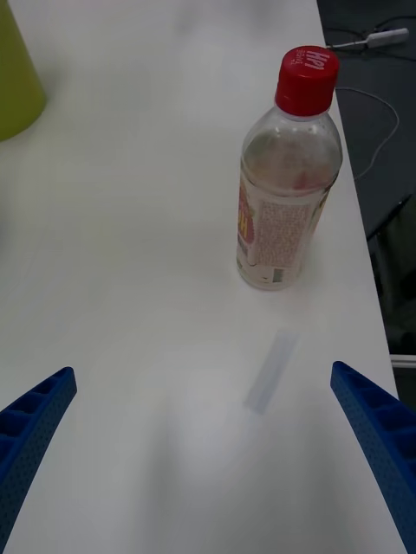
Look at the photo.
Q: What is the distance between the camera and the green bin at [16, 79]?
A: 437 mm
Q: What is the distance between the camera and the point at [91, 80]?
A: 524 mm
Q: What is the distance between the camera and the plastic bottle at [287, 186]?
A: 218 mm
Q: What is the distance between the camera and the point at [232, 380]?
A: 306 mm
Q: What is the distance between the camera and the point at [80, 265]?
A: 370 mm
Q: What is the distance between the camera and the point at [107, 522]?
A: 261 mm
